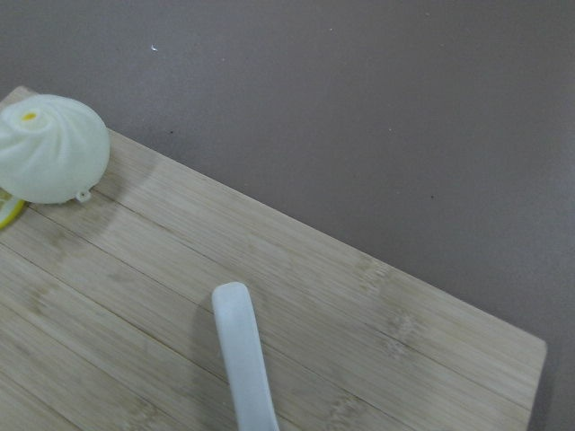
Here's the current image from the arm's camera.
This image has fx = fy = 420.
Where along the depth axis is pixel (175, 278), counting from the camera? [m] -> 0.204
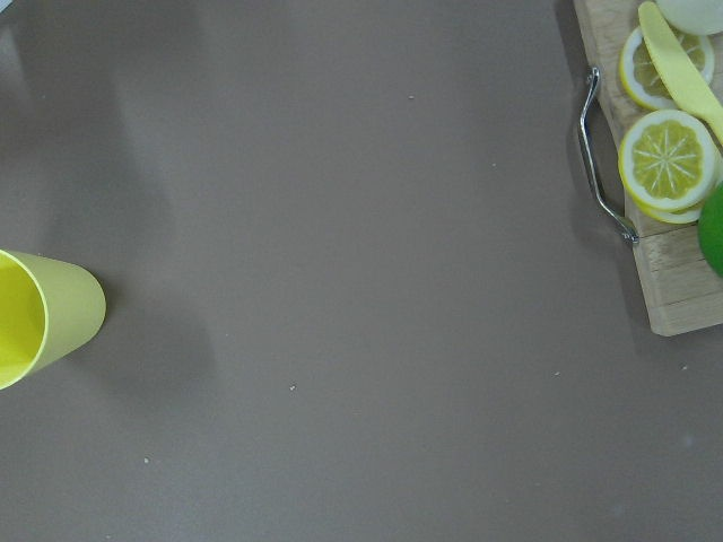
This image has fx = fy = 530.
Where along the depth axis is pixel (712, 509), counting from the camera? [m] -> 0.346
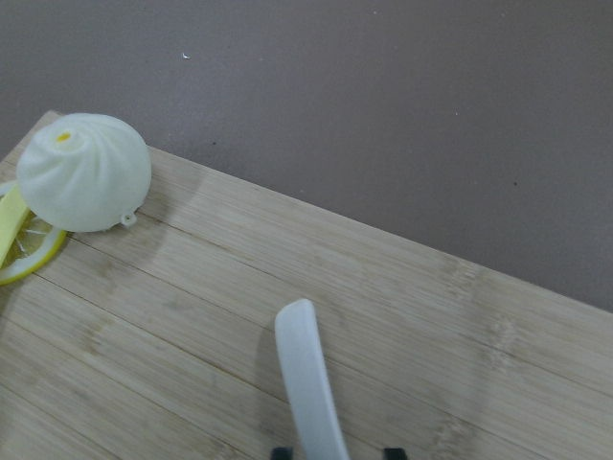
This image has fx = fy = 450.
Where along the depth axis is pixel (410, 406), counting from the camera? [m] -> 0.168
